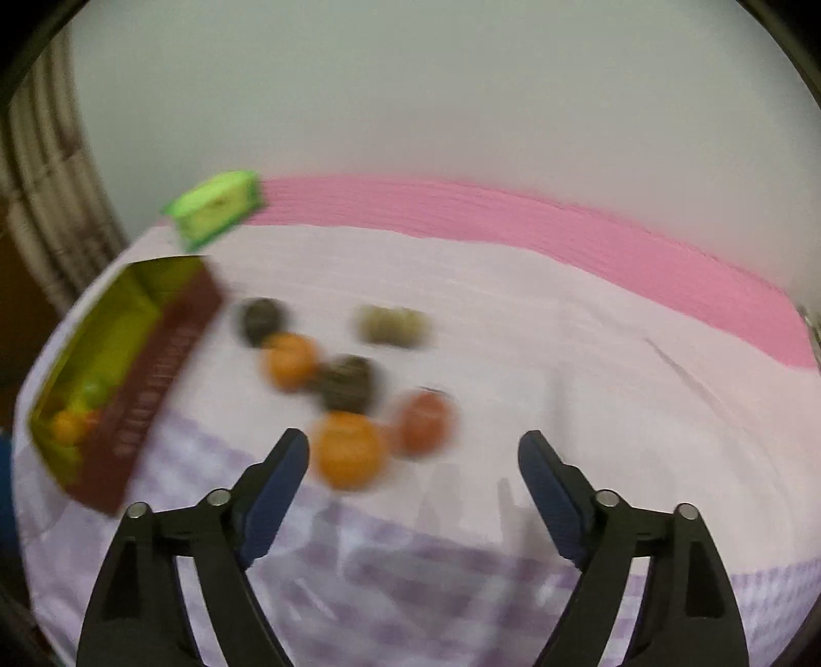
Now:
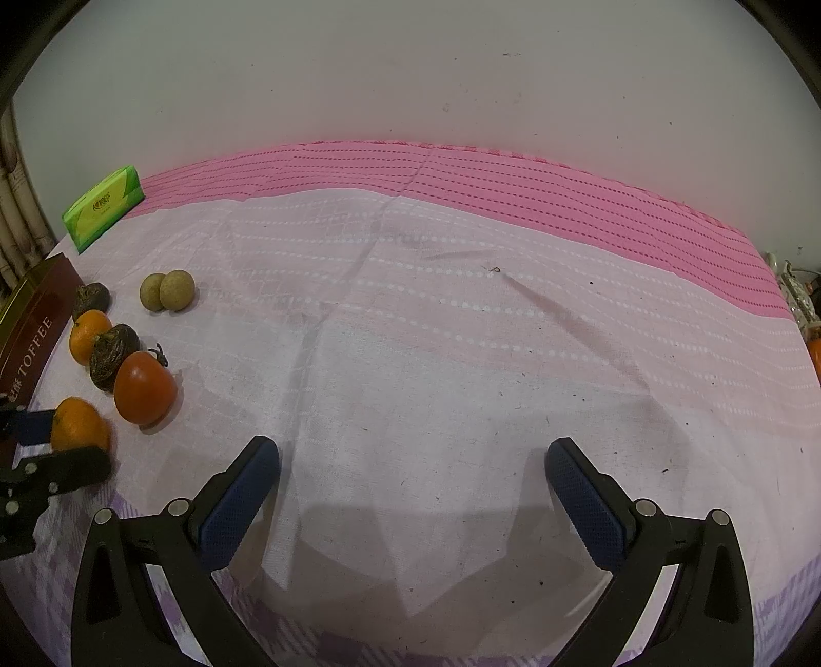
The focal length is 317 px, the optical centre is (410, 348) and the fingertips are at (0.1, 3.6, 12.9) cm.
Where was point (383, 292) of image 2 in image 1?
[589, 352]
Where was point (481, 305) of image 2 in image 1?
[645, 367]
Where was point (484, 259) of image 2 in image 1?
[640, 331]
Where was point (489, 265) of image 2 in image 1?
[644, 336]
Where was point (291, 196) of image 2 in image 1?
[474, 245]
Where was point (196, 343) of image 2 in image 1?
[447, 380]
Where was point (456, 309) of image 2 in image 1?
[634, 370]
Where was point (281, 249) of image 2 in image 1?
[490, 300]
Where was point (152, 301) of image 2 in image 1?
[372, 333]
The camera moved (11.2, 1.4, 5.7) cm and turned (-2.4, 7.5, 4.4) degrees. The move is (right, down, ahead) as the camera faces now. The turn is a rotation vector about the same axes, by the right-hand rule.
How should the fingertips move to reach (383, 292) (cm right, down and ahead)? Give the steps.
Same point in image 1: (589, 352)
Lens distortion: too large to triangulate
Estimated depth: about 15.7 cm
Right of the camera = (x - centre x) * depth / focal length = (383 - 410) * 15.7 / 317 = -1.3 cm
Down from the camera = (y - centre y) * depth / focal length = (292 - 348) * 15.7 / 317 = -2.8 cm
From the fingertips = (right, down, depth) - fingertips = (-1.3, -2.8, 15.7) - (0.1, 3.6, 12.9) = (-1.4, -6.4, 2.8) cm
If I closed now, would that point be between the fingertips? no
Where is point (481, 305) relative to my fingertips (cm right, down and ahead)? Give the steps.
Same point in image 1: (645, 367)
Lens distortion: too large to triangulate
Estimated depth: about 15.0 cm
Right of the camera = (x - centre x) * depth / focal length = (481 - 410) * 15.0 / 317 = 3.4 cm
Down from the camera = (y - centre y) * depth / focal length = (305 - 348) * 15.0 / 317 = -2.0 cm
From the fingertips = (right, down, depth) - fingertips = (3.4, -2.0, 15.0) - (0.1, 3.6, 12.9) = (3.3, -5.6, 2.1) cm
If I closed now, would that point be between the fingertips? no
